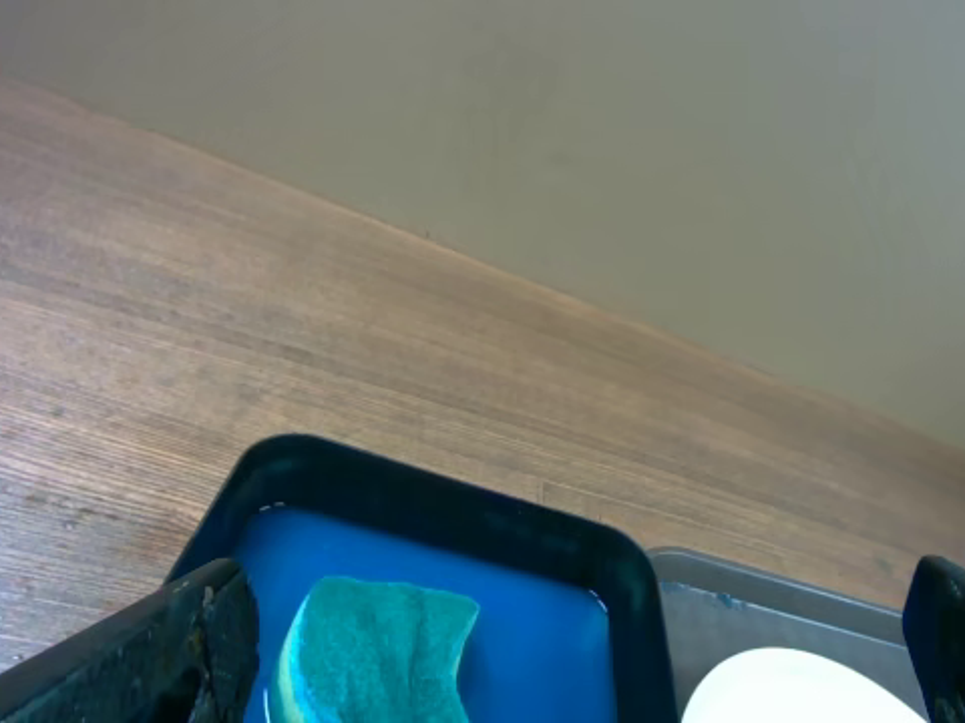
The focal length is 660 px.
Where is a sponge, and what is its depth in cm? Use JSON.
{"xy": [372, 645], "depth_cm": 22.6}
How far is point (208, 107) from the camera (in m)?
0.526
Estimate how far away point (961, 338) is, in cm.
67.3
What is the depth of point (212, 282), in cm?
40.9
